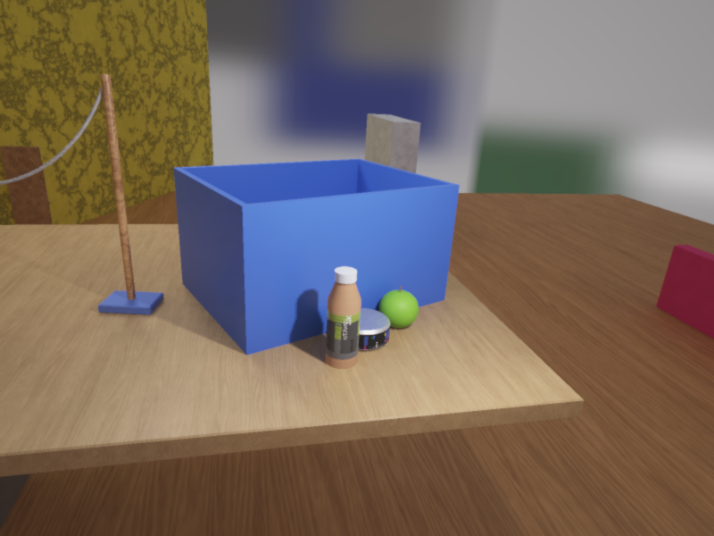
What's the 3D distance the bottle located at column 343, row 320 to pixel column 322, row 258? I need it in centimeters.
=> 11.5 cm
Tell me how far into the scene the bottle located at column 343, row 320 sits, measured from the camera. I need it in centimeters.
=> 66.2 cm
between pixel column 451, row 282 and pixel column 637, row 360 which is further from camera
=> pixel column 637, row 360
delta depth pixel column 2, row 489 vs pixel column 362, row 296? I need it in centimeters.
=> 51.0 cm
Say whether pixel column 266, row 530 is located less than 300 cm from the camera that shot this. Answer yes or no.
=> yes
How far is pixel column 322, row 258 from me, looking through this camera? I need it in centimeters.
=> 73.2 cm
